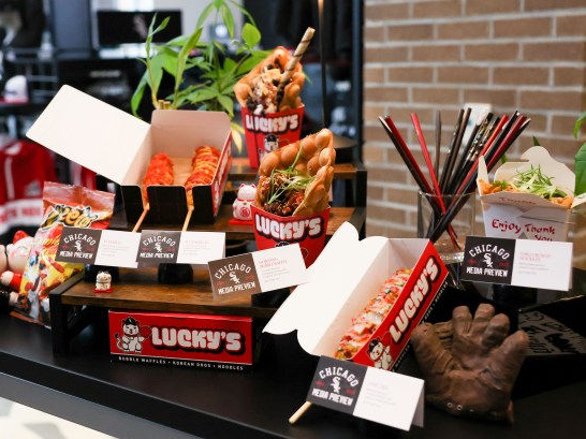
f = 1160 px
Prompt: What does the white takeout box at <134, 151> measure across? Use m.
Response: 0.18 m

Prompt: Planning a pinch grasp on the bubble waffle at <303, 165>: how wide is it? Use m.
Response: 0.14 m

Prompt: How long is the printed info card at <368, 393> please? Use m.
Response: 0.14 m

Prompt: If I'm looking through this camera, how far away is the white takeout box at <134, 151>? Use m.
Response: 1.86 m

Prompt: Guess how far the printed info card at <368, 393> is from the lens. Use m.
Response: 1.43 m

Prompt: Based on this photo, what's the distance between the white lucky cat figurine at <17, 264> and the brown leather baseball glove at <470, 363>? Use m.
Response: 0.78 m

